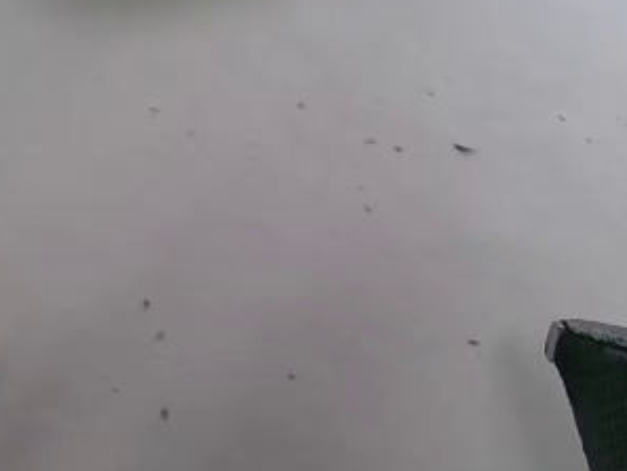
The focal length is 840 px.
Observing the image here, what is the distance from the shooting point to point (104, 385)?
0.366 ft

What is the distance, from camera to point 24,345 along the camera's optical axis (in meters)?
0.12

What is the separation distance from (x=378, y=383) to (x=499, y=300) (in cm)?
2.4

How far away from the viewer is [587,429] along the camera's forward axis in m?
0.10

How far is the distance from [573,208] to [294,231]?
0.04 metres

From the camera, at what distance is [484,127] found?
6.13 inches

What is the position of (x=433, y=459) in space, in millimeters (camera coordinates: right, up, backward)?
(15, -29, -108)

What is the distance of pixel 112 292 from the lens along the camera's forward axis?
12.3 centimetres

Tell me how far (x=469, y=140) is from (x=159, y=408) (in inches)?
2.96

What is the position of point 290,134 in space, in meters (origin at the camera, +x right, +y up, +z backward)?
(-0.005, 0.018, -0.152)

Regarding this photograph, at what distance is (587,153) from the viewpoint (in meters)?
0.15

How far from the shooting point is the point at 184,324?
120 mm

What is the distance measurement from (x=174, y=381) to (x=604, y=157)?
84 millimetres

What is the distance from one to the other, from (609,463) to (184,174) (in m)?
0.08

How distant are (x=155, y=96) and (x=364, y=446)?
8.1 centimetres

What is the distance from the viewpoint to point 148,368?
0.11m

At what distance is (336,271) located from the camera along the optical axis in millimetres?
130

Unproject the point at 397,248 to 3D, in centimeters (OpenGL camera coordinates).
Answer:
(1.3, -0.2, -13.5)
